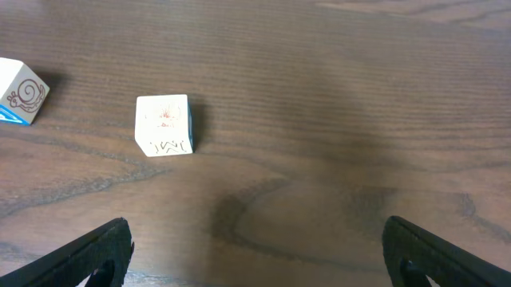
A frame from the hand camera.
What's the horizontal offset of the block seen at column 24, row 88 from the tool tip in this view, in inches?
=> left by 5.6 in
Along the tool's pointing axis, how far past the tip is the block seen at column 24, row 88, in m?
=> 0.086 m
